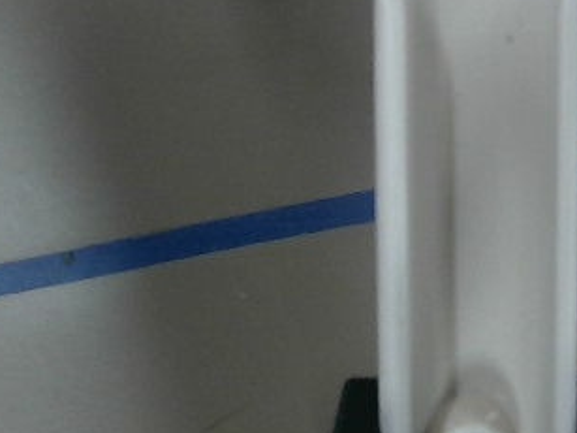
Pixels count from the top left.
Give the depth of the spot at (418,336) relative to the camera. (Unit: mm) 137 mm.
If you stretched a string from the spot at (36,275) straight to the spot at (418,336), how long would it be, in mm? 156 mm.
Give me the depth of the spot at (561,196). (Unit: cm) 13.7 cm.
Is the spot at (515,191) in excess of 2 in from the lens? Yes.
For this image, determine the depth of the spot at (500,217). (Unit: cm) 14.1 cm.
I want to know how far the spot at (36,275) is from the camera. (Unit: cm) 26.3 cm.
